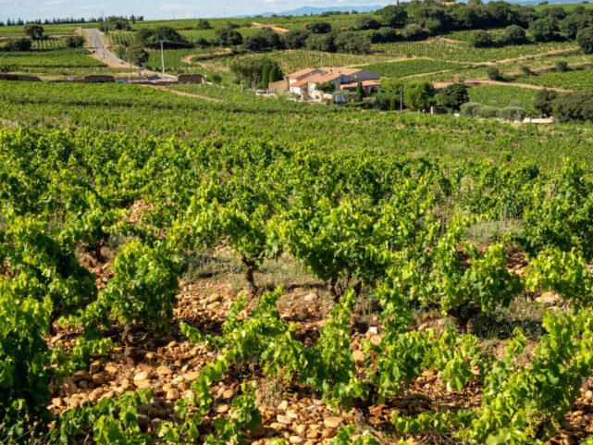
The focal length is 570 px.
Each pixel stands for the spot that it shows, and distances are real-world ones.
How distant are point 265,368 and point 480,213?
851 cm

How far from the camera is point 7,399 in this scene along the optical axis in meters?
6.01

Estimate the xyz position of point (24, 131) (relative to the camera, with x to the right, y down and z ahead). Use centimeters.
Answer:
(-1119, -376, 2440)

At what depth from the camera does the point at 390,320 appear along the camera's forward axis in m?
6.95

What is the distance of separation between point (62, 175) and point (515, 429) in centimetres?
1284

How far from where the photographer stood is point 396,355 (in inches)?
244

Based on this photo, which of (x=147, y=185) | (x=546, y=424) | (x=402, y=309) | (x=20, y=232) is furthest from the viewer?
(x=147, y=185)

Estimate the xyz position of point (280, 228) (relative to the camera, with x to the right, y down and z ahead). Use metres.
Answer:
(-0.24, 0.09, 9.29)

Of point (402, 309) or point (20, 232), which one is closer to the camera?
point (402, 309)

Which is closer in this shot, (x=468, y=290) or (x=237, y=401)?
(x=237, y=401)

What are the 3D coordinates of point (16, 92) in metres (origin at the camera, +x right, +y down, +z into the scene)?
(-24.16, -11.24, 51.13)

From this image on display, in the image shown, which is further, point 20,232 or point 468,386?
point 20,232

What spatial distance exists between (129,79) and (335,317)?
243 feet

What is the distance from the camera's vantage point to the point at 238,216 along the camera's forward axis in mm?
10118

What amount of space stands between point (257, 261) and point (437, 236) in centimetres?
377

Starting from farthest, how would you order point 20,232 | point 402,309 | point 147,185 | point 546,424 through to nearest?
point 147,185
point 20,232
point 402,309
point 546,424

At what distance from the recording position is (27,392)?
6.14m

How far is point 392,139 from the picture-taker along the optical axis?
37165 millimetres

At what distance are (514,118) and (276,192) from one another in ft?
171

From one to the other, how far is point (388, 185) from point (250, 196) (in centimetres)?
483

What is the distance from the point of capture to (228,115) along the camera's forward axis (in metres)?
46.8

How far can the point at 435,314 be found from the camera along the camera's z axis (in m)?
9.26

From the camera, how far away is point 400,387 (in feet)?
21.9
